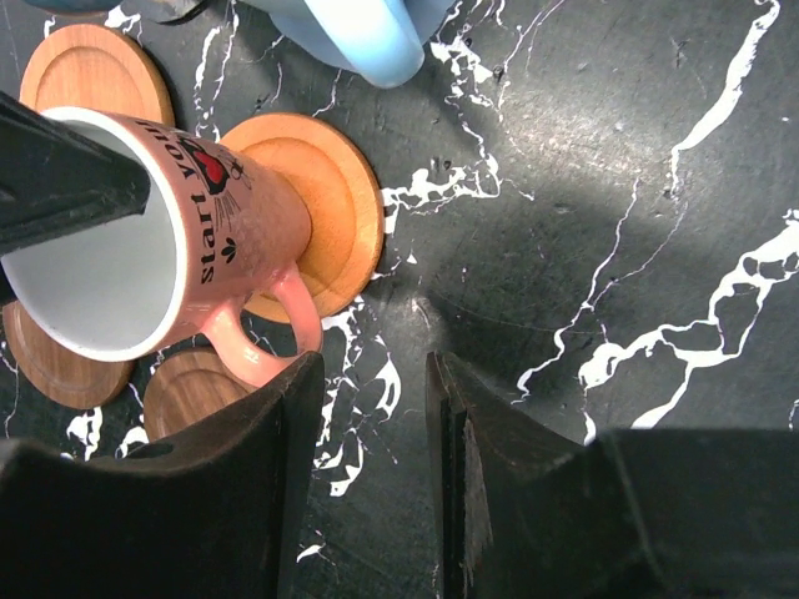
<question>Answer left or right: which side of the hand is the light-brown coaster at pixel [333, 180] on in the photo?</question>
<answer>left</answer>
<question>Depth from the camera, the light-brown coaster at pixel [333, 180] as reference: is the light blue cup farther or closer?</question>
<answer>closer</answer>
